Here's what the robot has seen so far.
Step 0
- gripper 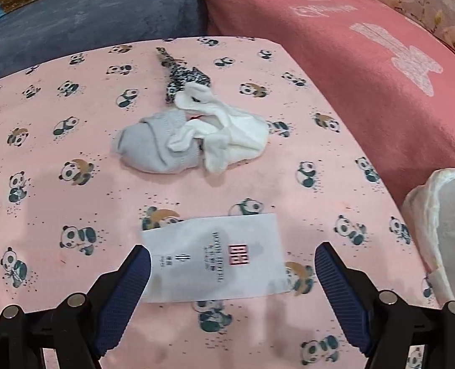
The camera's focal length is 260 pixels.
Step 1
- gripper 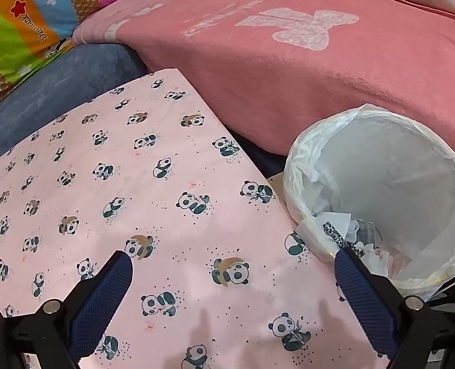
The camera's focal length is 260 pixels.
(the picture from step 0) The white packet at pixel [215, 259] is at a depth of 189 mm.
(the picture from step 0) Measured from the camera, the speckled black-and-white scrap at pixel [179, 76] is 280 mm away.
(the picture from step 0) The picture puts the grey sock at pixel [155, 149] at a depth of 202 mm.
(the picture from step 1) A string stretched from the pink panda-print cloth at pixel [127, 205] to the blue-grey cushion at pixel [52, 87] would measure 610 mm.
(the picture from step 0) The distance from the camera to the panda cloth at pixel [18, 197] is 191 mm.
